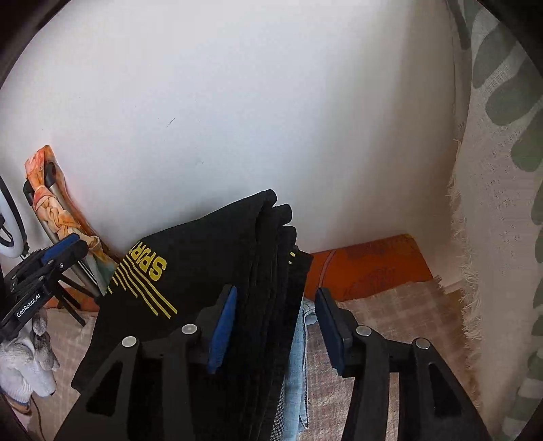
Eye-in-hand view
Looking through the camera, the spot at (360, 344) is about 6.7 centimeters away.
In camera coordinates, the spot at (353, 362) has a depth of 6.2 centimeters.
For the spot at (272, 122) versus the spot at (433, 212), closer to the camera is the spot at (272, 122).
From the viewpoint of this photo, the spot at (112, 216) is 24.3 centimeters away.
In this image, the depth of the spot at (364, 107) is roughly 16.3 centimeters.
